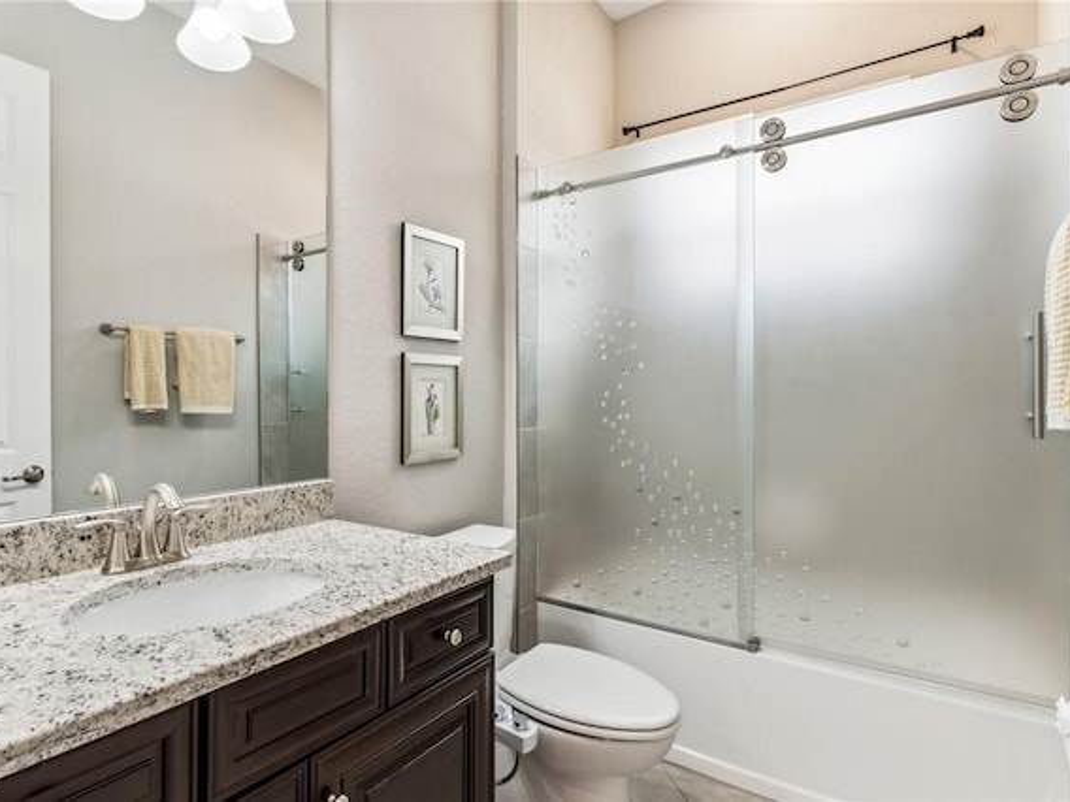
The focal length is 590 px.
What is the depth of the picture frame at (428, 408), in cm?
178.8
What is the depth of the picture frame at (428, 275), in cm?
177.8
